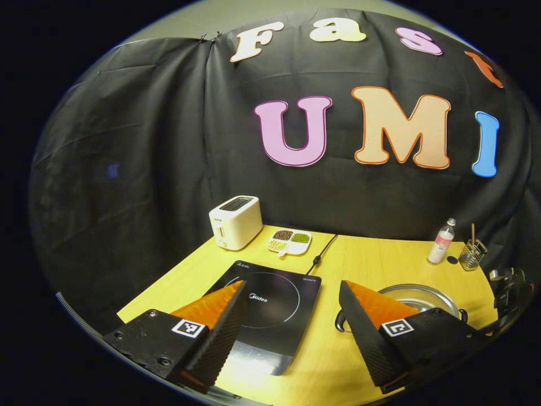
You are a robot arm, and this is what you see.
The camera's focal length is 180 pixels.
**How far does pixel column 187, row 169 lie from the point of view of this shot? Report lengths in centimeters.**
75.0 centimeters.

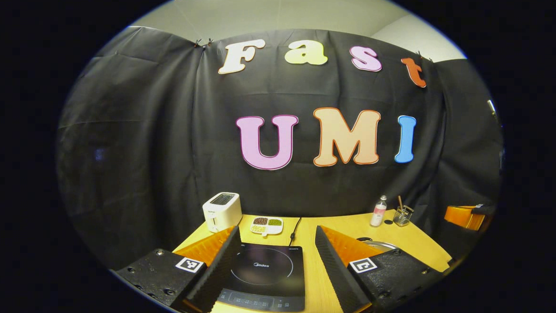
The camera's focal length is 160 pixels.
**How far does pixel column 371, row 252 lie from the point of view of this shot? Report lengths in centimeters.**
7.5 centimeters.

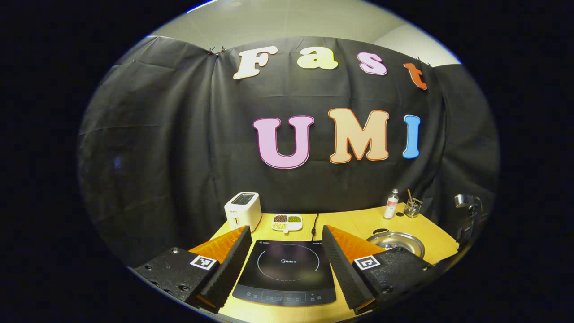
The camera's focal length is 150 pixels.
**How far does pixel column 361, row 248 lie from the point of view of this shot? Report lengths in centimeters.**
8.6 centimeters.

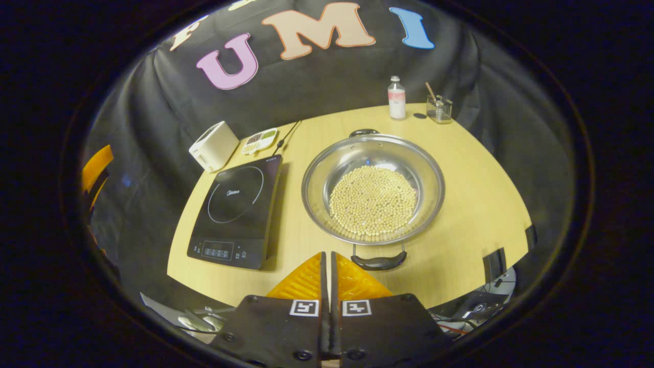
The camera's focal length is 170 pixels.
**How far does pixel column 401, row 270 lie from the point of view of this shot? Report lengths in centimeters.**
23.1 centimeters.

